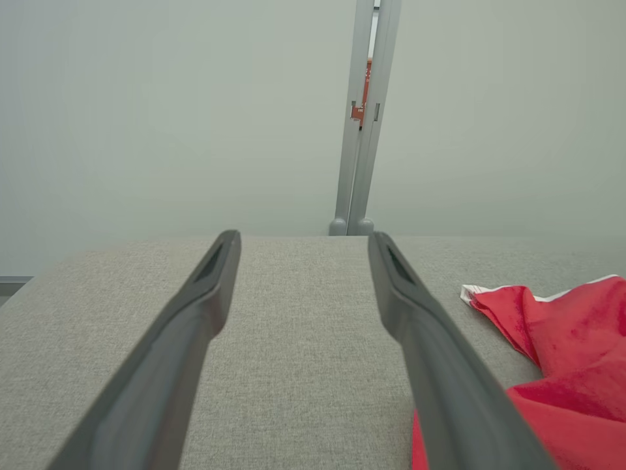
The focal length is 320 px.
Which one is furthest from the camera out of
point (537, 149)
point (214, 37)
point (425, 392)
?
point (537, 149)

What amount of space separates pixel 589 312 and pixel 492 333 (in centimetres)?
7.7

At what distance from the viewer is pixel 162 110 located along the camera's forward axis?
1.947 feet

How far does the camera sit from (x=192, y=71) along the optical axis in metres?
0.566

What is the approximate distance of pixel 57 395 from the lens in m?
0.221

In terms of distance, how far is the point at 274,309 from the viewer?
11.95 inches

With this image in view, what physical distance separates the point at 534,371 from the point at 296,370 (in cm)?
19.2

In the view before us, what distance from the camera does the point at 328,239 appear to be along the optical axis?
17.63 inches

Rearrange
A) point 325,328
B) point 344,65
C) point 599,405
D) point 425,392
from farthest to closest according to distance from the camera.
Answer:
point 344,65, point 325,328, point 599,405, point 425,392

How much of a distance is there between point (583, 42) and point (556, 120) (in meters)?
0.151

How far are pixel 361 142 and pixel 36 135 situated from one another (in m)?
0.662

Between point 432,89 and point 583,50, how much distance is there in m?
0.306

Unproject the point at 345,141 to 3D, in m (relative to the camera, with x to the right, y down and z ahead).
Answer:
(0.067, -0.197, 0.666)

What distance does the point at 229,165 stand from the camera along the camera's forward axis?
0.664m

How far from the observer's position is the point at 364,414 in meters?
0.225

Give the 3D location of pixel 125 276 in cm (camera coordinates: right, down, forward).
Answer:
(-20.8, 4.6, 34.2)

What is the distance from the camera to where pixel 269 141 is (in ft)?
2.130

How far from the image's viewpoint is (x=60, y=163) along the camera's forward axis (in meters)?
0.618

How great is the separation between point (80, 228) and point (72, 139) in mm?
210

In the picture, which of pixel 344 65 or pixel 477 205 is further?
pixel 477 205

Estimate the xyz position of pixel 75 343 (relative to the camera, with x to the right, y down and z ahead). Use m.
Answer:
(-0.204, 0.094, 0.260)

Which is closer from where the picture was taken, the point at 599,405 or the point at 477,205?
the point at 599,405

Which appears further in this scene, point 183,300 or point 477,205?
point 477,205
